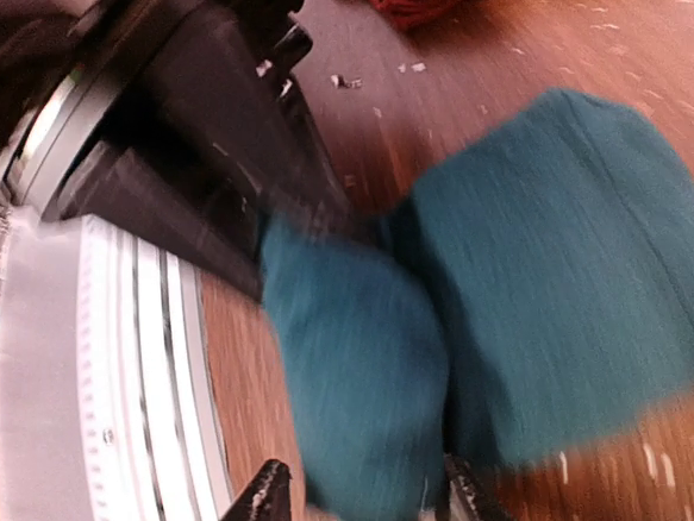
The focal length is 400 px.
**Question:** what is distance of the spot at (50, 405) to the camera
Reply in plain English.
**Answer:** Close to 24.4 centimetres.

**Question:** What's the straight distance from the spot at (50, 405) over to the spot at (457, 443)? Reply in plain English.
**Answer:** About 30.7 centimetres.

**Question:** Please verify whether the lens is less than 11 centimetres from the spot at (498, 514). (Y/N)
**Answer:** Y.

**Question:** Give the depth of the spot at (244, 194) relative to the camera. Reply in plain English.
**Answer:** 9.2 centimetres from the camera.

